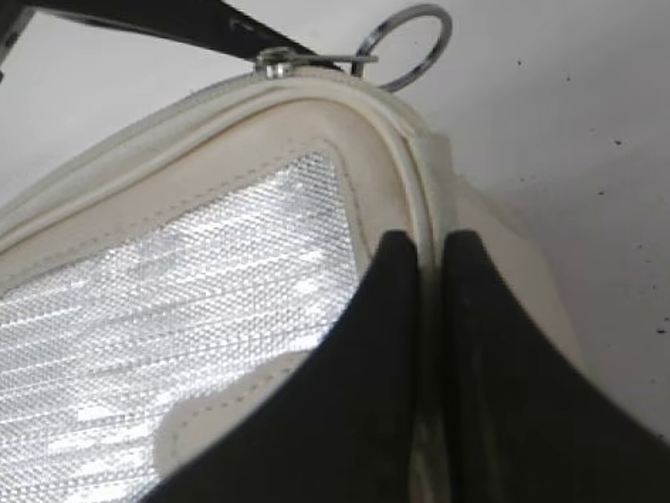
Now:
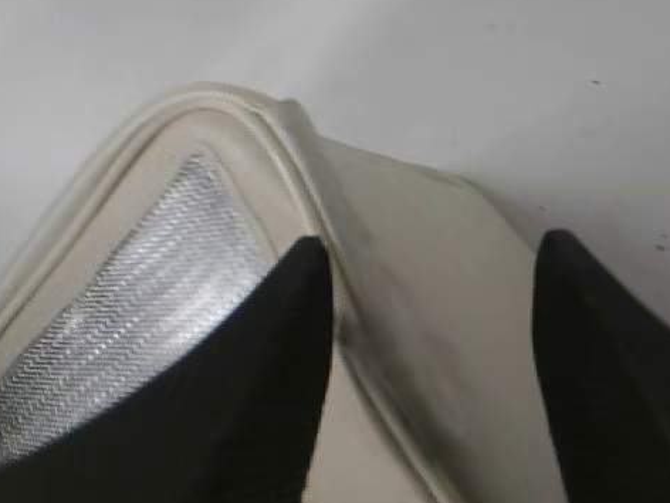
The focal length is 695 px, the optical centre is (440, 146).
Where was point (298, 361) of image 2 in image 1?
on the gripper
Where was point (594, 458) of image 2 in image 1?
on the gripper
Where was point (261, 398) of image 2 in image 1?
on the gripper
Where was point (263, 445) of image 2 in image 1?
on the gripper
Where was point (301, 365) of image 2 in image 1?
on the gripper
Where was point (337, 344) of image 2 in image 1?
on the gripper
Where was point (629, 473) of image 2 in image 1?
on the gripper
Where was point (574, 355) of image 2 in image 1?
on the gripper
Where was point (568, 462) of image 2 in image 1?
on the gripper
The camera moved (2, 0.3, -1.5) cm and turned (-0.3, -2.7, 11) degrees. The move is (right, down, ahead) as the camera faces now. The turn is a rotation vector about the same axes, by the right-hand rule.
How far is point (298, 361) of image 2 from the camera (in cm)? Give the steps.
Match in image 1: it moves with the camera, so can't triangulate
Estimated depth ~ 9.6 cm
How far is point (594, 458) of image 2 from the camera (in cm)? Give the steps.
Match in image 1: it moves with the camera, so can't triangulate
Estimated depth ~ 8.6 cm
